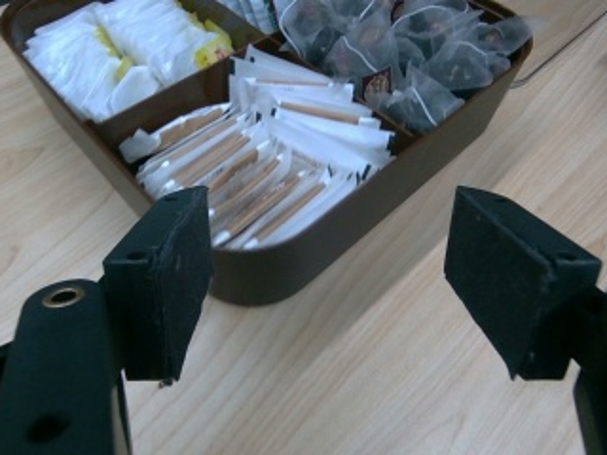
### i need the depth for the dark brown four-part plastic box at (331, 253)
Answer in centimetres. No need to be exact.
22 centimetres

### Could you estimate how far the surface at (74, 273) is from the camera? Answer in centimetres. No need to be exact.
23 centimetres

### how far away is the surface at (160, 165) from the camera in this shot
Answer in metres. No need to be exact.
0.20 metres

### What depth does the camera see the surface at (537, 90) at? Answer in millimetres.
320 millimetres

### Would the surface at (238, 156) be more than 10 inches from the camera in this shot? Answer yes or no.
no

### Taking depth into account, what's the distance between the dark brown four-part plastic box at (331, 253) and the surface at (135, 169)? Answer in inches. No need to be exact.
5 inches

